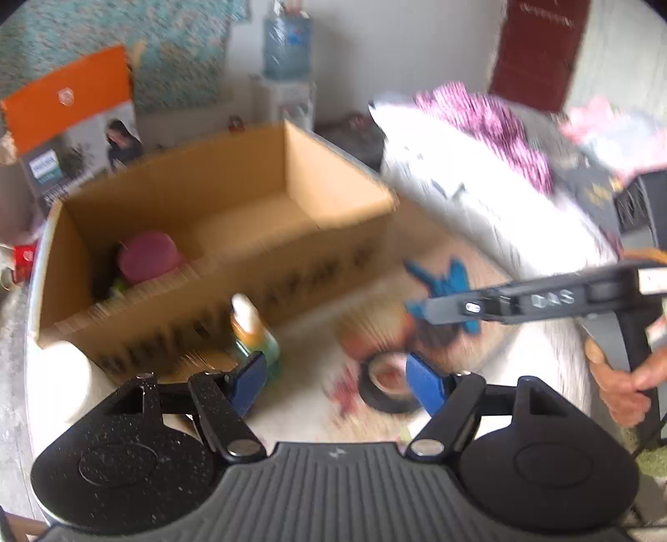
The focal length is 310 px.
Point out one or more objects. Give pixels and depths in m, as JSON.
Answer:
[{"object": "cardboard box", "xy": [217, 233], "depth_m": 0.380}, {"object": "small bottle", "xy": [252, 329], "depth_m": 0.200}, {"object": "dark tape roll", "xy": [385, 387], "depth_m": 0.252}]

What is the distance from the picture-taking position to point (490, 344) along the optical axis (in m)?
0.30

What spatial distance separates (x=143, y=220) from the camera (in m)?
0.34

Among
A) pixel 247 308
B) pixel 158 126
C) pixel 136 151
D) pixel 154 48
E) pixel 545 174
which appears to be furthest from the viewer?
pixel 158 126

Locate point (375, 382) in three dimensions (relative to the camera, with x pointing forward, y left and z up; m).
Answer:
(0.255, -0.034, -0.082)

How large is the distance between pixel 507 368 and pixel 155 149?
5.940 feet

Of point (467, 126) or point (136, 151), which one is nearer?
point (467, 126)

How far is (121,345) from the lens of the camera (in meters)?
0.18

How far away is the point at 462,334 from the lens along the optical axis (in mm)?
309

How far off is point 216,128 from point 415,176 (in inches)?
54.65

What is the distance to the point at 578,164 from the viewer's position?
701 millimetres

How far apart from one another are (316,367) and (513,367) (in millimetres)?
216

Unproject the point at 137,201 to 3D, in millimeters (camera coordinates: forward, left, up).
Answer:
(318, 244, 103)

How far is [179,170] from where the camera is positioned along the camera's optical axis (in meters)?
0.33

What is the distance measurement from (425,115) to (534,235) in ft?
1.09

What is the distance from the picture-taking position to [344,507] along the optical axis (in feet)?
0.14

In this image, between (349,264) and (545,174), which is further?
(545,174)

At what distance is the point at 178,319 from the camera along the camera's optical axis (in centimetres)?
20.3
